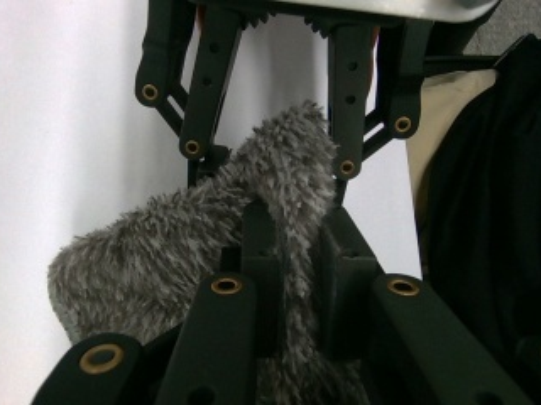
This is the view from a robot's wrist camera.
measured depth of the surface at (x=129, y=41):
19 centimeters.
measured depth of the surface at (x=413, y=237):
19 centimeters.
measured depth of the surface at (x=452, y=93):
32 centimeters.
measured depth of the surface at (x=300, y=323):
8 centimeters.
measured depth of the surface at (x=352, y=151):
12 centimeters.
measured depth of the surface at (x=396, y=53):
11 centimeters.
